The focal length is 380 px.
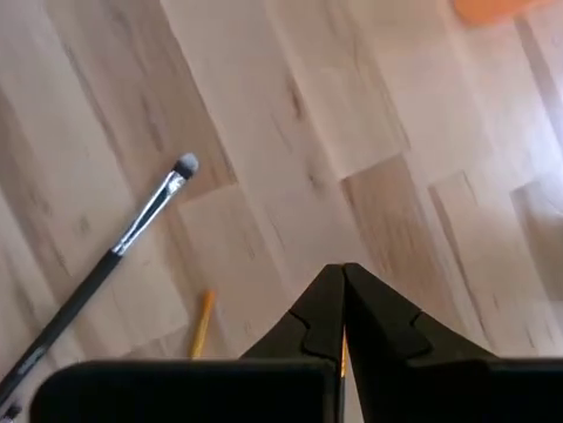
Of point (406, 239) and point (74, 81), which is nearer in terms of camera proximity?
point (74, 81)

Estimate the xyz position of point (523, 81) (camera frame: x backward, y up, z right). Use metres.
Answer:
(-0.207, 0.075, 0.140)

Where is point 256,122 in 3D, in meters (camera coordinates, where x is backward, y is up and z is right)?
(-0.180, 0.042, -0.011)

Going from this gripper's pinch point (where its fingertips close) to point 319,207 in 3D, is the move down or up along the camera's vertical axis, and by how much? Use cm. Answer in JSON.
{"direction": "up", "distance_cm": 2.1}

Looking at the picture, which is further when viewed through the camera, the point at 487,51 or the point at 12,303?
the point at 487,51

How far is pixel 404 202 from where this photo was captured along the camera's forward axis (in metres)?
0.194

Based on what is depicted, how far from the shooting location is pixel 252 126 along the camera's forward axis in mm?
179

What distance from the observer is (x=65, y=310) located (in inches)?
6.39

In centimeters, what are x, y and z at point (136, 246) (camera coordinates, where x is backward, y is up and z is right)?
(-16.9, -1.5, -6.2)

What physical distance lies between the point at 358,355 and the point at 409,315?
0.75 inches

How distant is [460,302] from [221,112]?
159mm

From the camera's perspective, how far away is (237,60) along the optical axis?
0.178 m

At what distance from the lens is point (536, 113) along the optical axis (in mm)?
209

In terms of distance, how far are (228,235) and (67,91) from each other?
0.090 meters

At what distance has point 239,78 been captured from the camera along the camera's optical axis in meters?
0.178

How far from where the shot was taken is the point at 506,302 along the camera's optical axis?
20.5cm

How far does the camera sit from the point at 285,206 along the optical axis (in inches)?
7.17

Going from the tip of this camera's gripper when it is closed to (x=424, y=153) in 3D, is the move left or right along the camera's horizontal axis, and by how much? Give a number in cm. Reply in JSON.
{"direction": "right", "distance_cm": 5.6}

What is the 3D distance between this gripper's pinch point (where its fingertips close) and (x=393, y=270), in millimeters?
94

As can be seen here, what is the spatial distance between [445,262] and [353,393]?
0.083m

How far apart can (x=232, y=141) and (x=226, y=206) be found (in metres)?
0.030

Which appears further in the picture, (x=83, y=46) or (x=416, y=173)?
(x=416, y=173)

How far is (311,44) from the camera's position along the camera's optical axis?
0.185 meters

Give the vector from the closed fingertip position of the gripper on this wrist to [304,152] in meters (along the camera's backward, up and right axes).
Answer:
(-0.076, 0.047, -0.008)

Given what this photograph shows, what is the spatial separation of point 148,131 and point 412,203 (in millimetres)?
133
